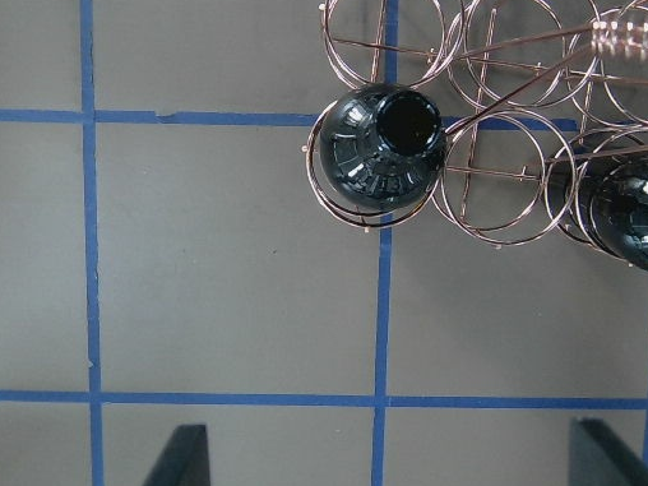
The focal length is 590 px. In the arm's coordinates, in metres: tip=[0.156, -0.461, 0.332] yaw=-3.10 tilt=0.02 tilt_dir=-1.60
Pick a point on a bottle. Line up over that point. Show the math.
Bottle: at (382, 142)
Going straight down, the gripper lands at: (356, 258)
Gap right in the image ~ 0.006 m
Gap up in the image ~ 0.083 m
Image right, in the arm's axes = (cos(yaw), sin(yaw)) = (cos(-3.10), sin(-3.10)) = (-0.999, -0.042)
Image up, in the arm's axes = (-sin(yaw), cos(yaw)) = (0.042, -0.999)
Move = gap right * image right + gap up * image up = 0.006 * (-0.999, -0.042) + 0.083 * (0.042, -0.999) = (-0.003, -0.083) m
Goal = tip + move = (0.156, -0.461) + (-0.003, -0.083) = (0.153, -0.544) m
Distance to move = sqrt((-0.003)**2 + (-0.083)**2) = 0.083 m
Already lined up (within 0.02 m)? 0.083 >= 0.02, so no
